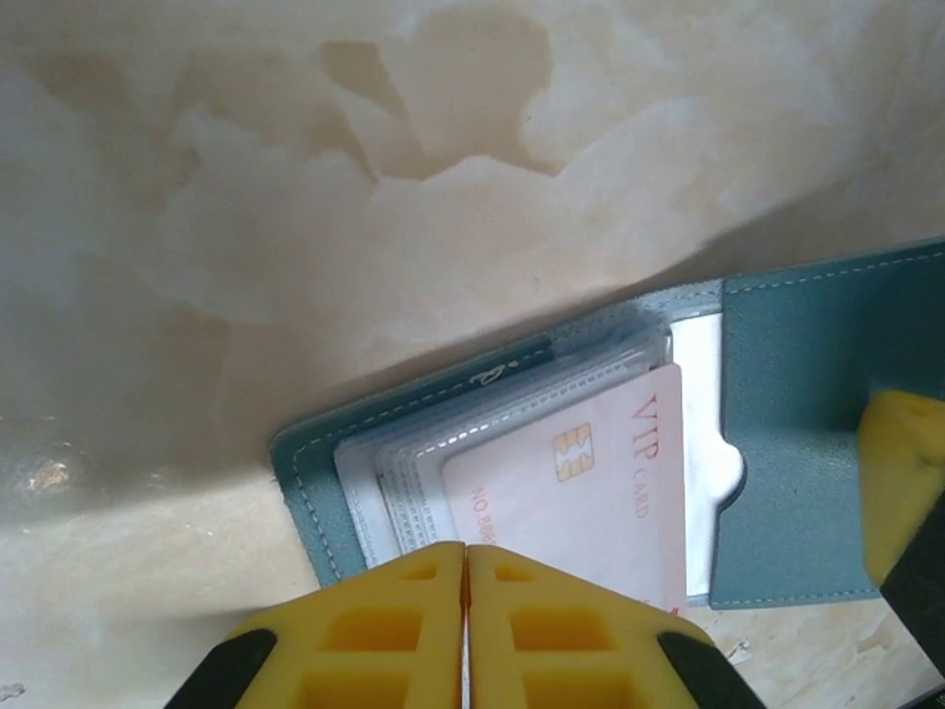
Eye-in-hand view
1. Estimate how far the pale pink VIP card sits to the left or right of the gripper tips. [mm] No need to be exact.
About 23 millimeters right.
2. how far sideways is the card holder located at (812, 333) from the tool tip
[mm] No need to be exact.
About 78 millimeters right.
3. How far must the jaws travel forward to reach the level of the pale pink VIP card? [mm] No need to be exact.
The pale pink VIP card is 29 millimeters ahead.
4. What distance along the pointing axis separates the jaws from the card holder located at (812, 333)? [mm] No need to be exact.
Something like 52 millimeters.
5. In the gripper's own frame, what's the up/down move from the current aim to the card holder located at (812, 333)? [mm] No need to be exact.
It's 20 millimeters up.
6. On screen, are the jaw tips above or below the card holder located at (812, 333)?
In the picture, the jaw tips are below the card holder located at (812, 333).
